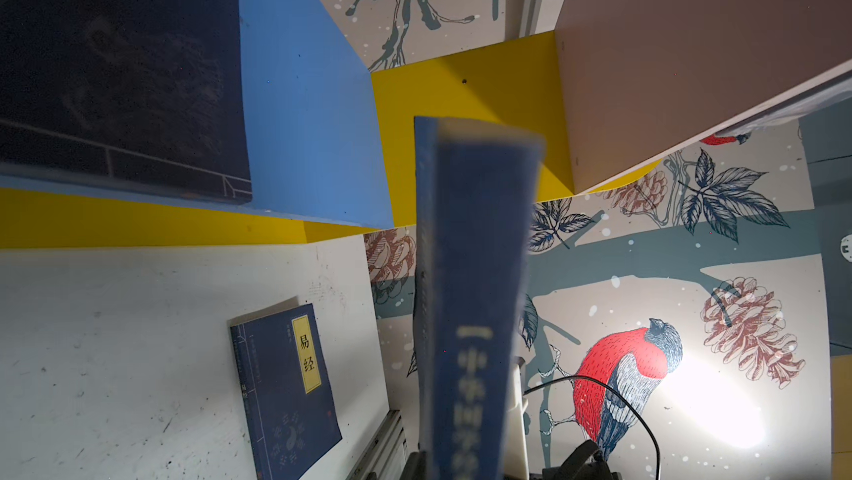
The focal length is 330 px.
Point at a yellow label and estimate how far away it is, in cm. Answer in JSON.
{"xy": [299, 324], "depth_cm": 43.8}
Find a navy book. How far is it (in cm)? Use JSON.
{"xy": [277, 346], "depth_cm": 39.3}
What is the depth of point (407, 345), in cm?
81.8
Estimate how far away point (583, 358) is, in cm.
75.5
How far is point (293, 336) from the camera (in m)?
0.42
